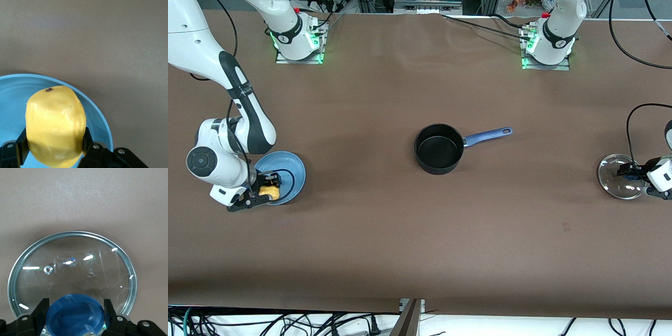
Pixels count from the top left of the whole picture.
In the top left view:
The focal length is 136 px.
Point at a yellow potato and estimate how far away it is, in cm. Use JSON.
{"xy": [55, 112], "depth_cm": 11.8}
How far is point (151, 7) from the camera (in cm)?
15.1
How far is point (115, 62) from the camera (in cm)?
16.4
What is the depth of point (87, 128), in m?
0.145
